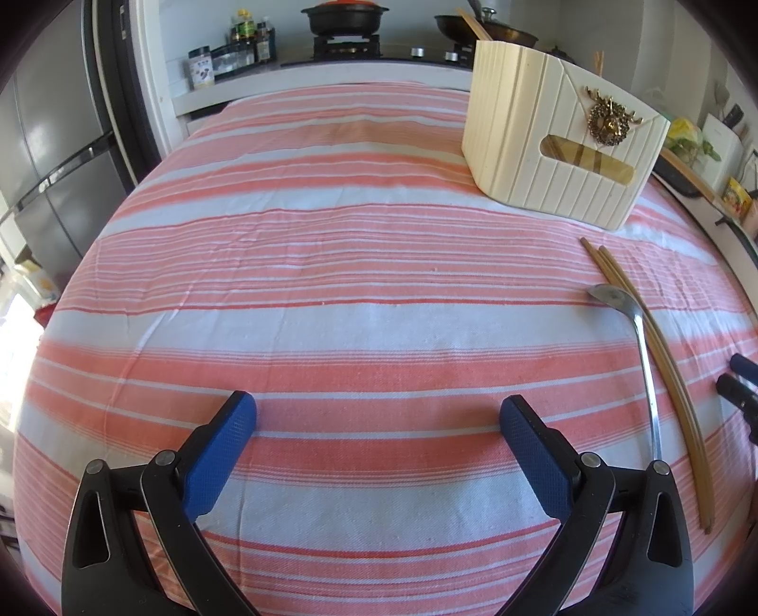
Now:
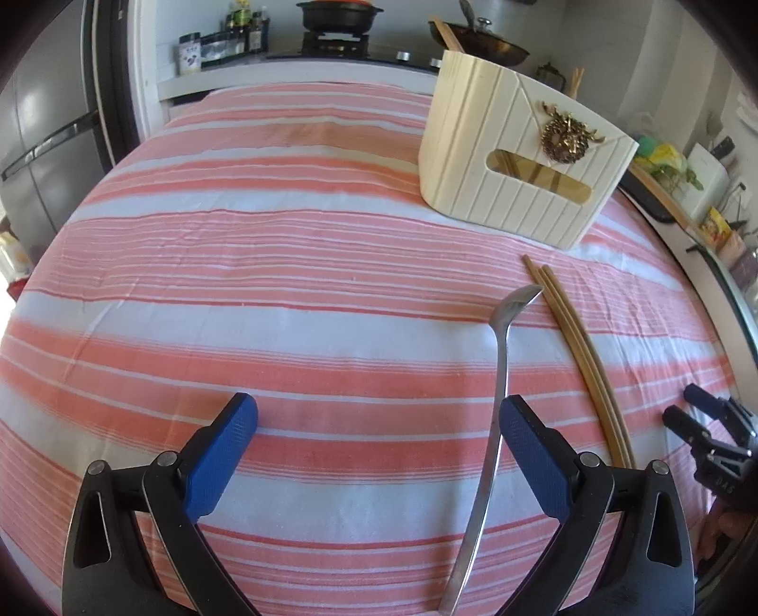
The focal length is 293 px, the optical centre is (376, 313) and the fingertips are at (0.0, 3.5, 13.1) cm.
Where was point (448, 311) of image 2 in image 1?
[532, 296]
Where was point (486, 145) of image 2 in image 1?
[539, 132]
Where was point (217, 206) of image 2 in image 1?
[271, 207]
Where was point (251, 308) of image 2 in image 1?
[334, 306]
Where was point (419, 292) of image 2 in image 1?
[500, 279]
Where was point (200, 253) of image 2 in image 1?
[261, 254]
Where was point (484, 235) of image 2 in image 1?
[542, 221]
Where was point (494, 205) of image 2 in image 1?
[549, 191]
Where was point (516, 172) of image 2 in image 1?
[562, 157]
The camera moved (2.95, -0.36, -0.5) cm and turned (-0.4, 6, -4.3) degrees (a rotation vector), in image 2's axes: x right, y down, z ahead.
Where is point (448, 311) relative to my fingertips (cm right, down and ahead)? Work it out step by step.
Match in image 1: (532, 296)
Lens distortion: too large to triangulate
Estimated depth ≈ 15.7 cm
Right of the camera = (x − centre x) × depth / focal length = (448 − 376) × 15.7 / 293 = 3.9 cm
Down from the camera = (y − centre y) × depth / focal length = (311 − 313) × 15.7 / 293 = -0.1 cm
Offset = (right, down, depth) − fingertips = (3.9, -0.1, 15.7) − (0.0, 3.5, 13.1) = (3.9, -3.6, 2.6) cm
Between the fingers? no
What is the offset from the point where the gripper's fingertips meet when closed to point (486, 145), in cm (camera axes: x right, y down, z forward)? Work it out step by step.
Match in image 1: (539, 132)
Lens distortion: too large to triangulate
Estimated depth ≈ 16.1 cm
Right of the camera ≈ 7.3 cm
Down from the camera ≈ -11.1 cm
Offset = (right, down, depth) − fingertips = (7.3, -11.1, 16.1) − (0.0, 3.5, 13.1) = (7.3, -14.6, 3.0) cm
Between the fingers? no
